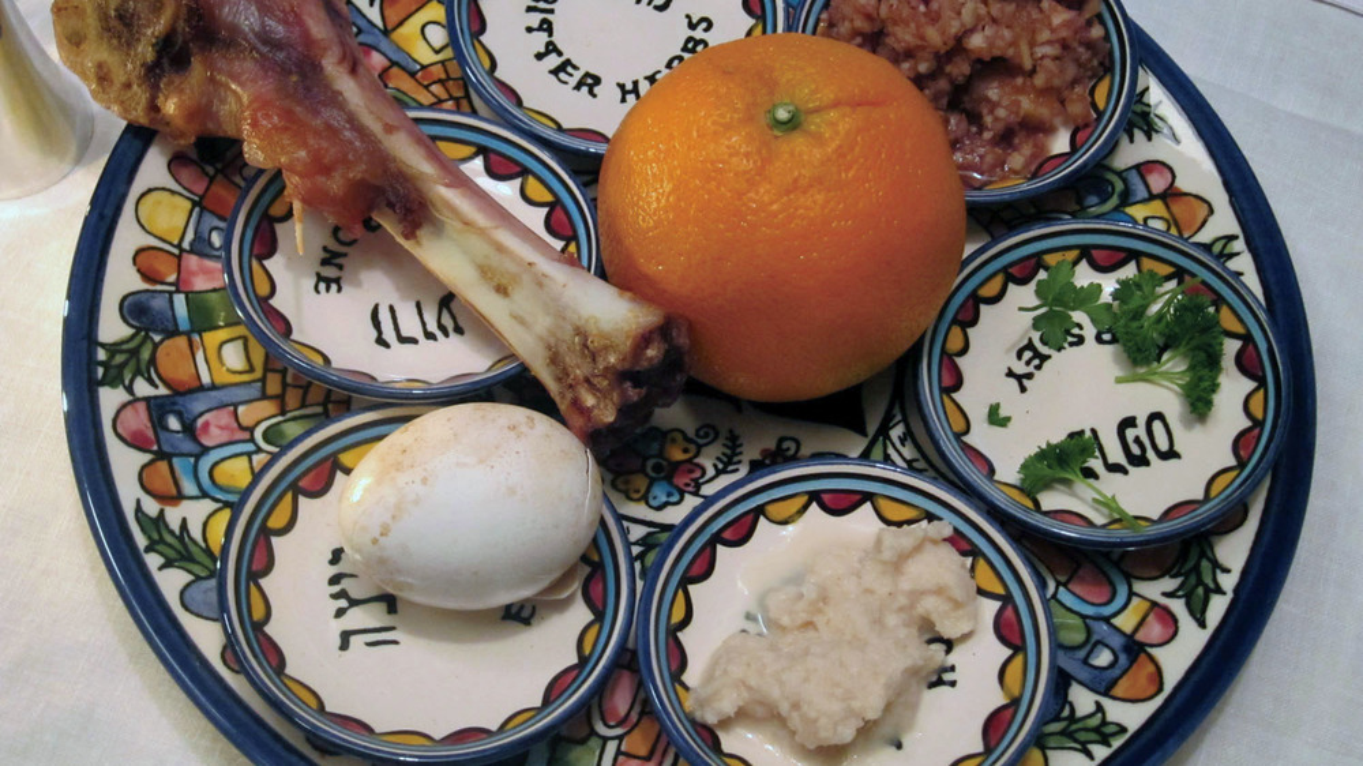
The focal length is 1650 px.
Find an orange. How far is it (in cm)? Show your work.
Pixel: (785, 213)
Opposite edges: (657, 82), (911, 344)
Span in the image = √((911 − 657)² + (344 − 82)²) = 365 px
Actual span ≈ 8.0 cm
Distance from the camera = focal length × actual span ÷ span in the image = 1650 × 8.0 ÷ 365 = 36.2 cm
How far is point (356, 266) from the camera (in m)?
0.415
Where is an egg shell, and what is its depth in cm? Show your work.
Pixel: (472, 506)
Opposite edges: (341, 530), (600, 481)
Span in the image = √((600 − 341)² + (530 − 481)²) = 264 px
Actual span ≈ 5.6 cm
Distance from the camera = focal length × actual span ÷ span in the image = 1650 × 5.6 ÷ 264 = 35.0 cm
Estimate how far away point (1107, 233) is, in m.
0.420
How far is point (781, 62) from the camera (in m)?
0.368
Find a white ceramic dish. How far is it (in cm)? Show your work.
Pixel: (837, 511)
Opposite edges: (649, 569), (1054, 650)
Span in the image = √((1054 − 649)² + (650 − 569)²) = 413 px
Actual span ≈ 9.2 cm
Distance from the camera = focal length × actual span ÷ span in the image = 1650 × 9.2 ÷ 413 = 36.8 cm
